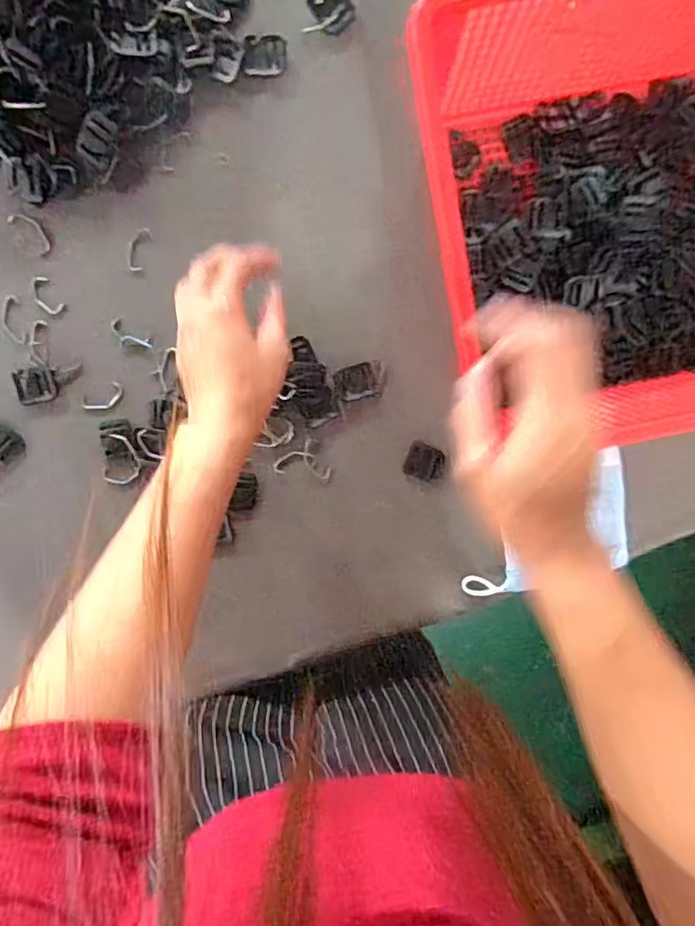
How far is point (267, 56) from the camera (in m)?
0.462
